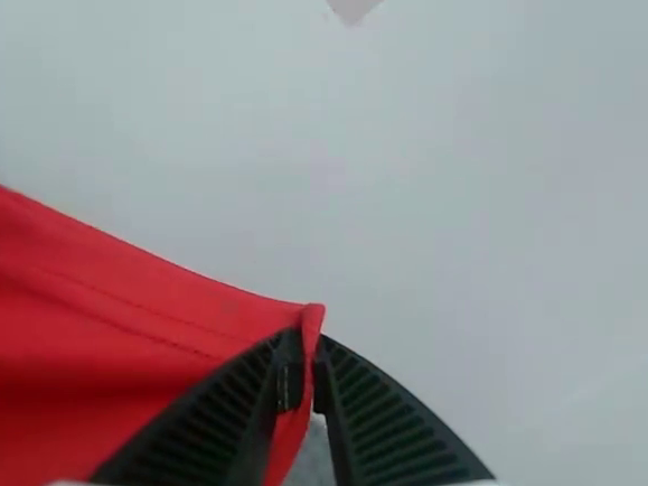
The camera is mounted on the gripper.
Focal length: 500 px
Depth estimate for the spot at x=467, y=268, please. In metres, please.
0.480 m
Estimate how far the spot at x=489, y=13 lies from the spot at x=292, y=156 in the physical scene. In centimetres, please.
19.9 cm
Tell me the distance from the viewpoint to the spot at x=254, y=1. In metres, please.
0.406 m
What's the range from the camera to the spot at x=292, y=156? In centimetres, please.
46.0 cm
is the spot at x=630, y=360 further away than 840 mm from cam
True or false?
False
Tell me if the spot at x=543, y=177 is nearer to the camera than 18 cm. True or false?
False
